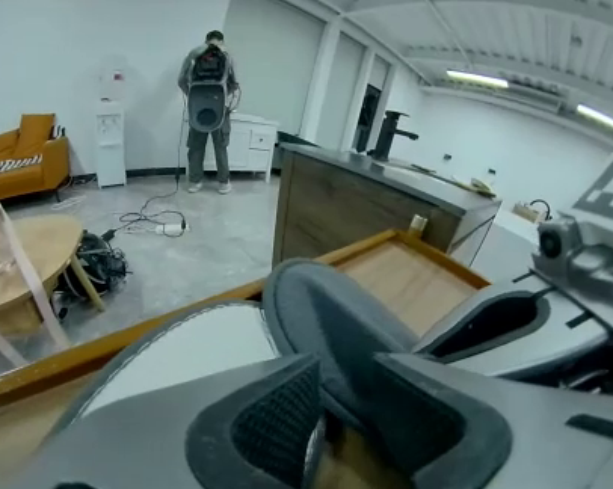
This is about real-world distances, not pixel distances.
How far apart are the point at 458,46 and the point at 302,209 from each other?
4020 mm

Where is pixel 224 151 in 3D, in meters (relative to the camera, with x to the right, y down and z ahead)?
(-0.828, -0.910, 2.159)

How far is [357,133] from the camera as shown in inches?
168.83

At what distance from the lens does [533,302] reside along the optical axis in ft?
0.32

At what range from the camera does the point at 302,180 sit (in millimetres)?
552

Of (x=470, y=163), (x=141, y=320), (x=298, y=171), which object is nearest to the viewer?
(x=298, y=171)

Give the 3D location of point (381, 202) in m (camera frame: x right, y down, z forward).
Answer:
(0.134, -0.076, 0.395)

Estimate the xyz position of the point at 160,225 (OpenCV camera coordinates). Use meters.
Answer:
(-1.037, -0.132, 1.525)

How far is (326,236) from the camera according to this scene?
52.7 cm

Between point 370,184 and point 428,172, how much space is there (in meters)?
0.61

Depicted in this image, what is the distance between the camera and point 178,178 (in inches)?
97.49

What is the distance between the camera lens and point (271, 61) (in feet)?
8.63

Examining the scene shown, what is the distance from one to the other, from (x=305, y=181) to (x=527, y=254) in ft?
5.02

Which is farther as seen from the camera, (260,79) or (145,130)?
(260,79)

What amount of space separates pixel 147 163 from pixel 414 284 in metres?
3.05

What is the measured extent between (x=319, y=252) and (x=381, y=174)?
0.810 feet

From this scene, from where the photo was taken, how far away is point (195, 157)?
212.8 centimetres

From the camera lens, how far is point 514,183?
3.32 m

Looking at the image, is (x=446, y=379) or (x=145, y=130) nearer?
(x=446, y=379)

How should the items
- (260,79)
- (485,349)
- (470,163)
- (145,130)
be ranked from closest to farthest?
(485,349), (145,130), (260,79), (470,163)

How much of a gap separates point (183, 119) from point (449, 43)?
404.4 centimetres

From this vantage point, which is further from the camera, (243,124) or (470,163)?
(470,163)

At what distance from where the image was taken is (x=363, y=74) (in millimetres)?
3432
